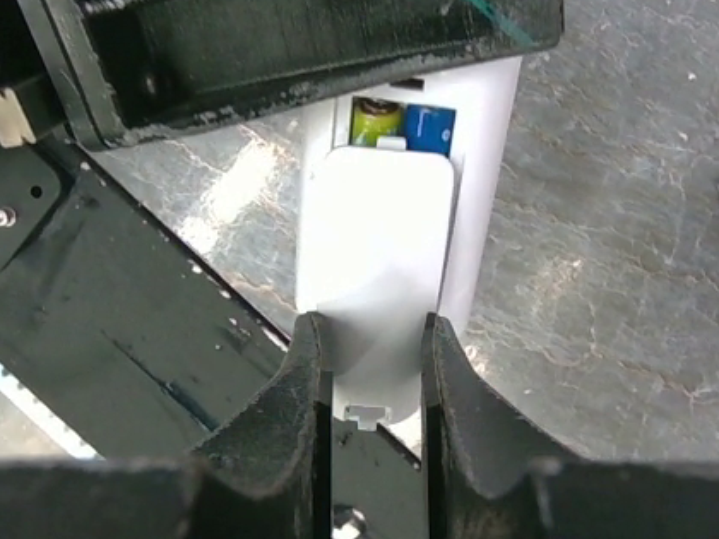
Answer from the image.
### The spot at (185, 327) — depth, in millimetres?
343

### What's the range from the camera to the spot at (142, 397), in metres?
0.353

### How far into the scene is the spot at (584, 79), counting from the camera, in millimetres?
292

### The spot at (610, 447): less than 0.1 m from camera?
No.

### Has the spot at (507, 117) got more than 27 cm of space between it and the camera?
No.

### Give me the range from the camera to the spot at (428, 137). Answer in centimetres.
13.7

